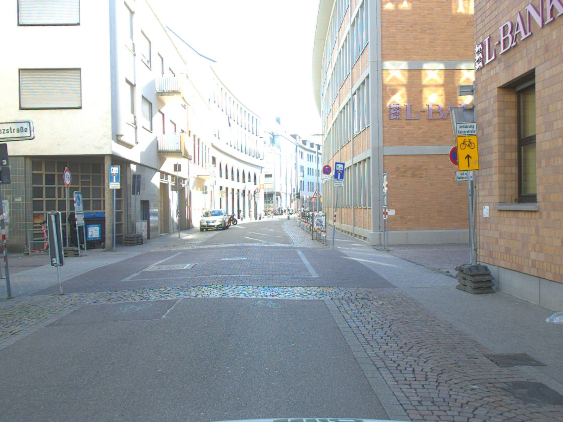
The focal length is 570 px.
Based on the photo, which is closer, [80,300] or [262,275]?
[80,300]

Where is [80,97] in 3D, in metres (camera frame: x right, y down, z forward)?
(-7.88, -4.26, 22.37)

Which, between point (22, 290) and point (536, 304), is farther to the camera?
point (22, 290)

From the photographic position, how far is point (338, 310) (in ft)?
28.3

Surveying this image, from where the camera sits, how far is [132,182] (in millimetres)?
25756

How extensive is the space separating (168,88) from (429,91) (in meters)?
14.9

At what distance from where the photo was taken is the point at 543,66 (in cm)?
867

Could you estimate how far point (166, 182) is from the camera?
3447cm

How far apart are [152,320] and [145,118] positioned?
22.1 meters

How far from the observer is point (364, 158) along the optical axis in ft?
80.5

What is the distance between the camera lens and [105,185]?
2491cm

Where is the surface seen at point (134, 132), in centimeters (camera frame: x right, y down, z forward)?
(-648, -329, 2508)

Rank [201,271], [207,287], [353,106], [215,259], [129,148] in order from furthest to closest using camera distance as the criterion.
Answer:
[353,106]
[129,148]
[215,259]
[201,271]
[207,287]

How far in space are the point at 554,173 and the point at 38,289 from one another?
10142 mm

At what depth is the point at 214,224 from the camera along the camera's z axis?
3915cm

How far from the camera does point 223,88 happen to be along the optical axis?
222 ft

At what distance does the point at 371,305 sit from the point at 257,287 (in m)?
2.73

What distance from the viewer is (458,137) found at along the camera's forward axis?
413 inches

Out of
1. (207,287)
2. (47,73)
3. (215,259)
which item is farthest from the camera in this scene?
(47,73)

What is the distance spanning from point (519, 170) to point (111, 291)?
7.99m

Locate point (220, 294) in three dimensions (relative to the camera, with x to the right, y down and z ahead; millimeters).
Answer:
(-1076, 1401, 9998)

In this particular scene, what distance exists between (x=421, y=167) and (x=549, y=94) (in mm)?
14218

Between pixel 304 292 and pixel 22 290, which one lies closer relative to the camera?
pixel 304 292
